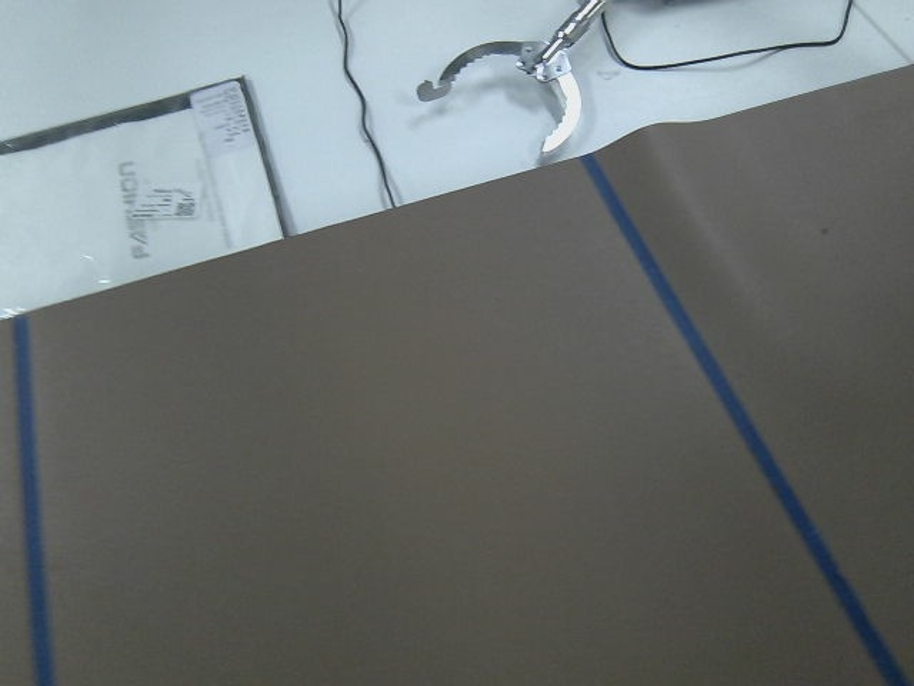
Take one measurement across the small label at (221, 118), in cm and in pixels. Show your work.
True size: about 5.1 cm
Edges: (197, 126), (248, 111)
Apparent size = sqrt((248 - 197)^2 + (126 - 111)^2) = 53 px
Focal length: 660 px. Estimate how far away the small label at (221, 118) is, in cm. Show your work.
Distance from the camera = focal length * true size / apparent size = 660 * 5.1 / 53 = 63.5 cm
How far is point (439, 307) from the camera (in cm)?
42.6
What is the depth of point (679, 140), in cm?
48.0
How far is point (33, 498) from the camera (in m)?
0.380
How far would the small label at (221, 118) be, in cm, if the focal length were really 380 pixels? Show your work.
Distance from the camera = focal length * true size / apparent size = 380 * 5.1 / 53 = 36.6 cm
